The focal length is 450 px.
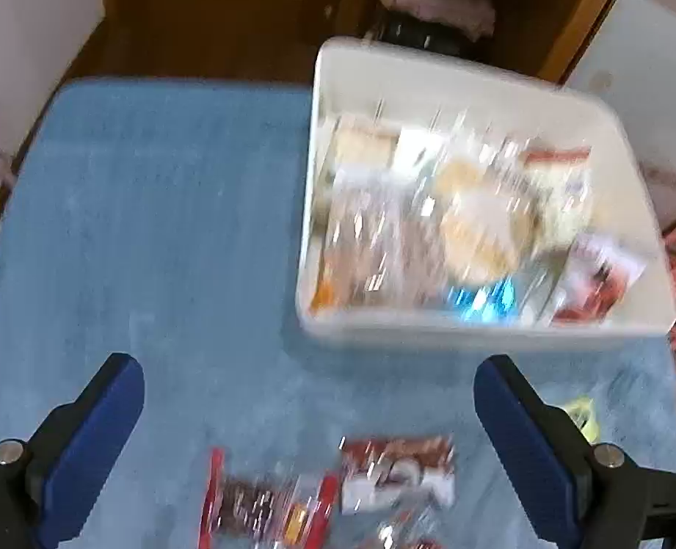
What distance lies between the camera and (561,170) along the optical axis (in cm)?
31.5

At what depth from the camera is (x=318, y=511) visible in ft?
0.898

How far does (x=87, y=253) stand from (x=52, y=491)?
1.008ft

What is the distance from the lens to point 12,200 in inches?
12.87

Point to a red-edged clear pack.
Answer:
(267, 511)

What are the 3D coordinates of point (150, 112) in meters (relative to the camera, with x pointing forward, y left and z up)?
(0.389, 0.180, 0.155)

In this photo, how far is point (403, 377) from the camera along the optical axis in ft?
1.082

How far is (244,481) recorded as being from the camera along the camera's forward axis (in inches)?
10.93

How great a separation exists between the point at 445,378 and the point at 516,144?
0.256 meters

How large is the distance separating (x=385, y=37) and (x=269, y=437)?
99.4 cm

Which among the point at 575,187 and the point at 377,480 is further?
the point at 575,187

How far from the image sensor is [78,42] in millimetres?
1150

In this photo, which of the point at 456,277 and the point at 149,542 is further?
the point at 456,277

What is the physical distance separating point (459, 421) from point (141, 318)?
0.249 meters

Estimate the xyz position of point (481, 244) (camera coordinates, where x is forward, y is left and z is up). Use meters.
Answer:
(0.349, -0.115, 0.022)

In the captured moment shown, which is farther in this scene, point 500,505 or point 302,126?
point 302,126

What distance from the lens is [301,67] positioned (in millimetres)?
1365

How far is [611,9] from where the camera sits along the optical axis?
600 mm

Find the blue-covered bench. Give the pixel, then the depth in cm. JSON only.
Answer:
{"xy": [161, 240], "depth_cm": 34.0}
